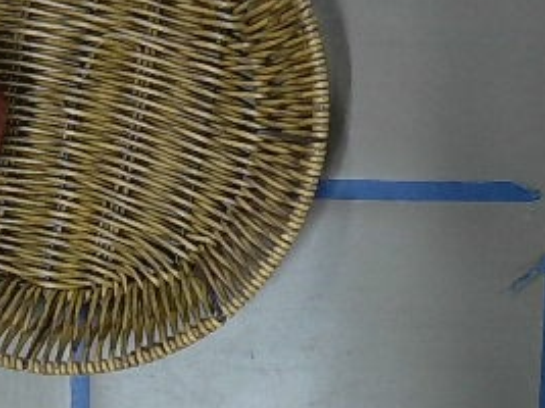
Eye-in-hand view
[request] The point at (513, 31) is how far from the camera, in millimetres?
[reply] approx. 459 millimetres
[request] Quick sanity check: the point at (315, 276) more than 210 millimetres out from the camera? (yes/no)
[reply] yes
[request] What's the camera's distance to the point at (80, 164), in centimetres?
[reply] approx. 47.8 centimetres
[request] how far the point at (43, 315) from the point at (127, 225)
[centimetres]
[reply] approx. 6.1 centimetres
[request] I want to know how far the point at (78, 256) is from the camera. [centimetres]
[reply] approx. 48.0 centimetres
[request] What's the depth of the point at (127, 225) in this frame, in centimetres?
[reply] approx. 47.7 centimetres
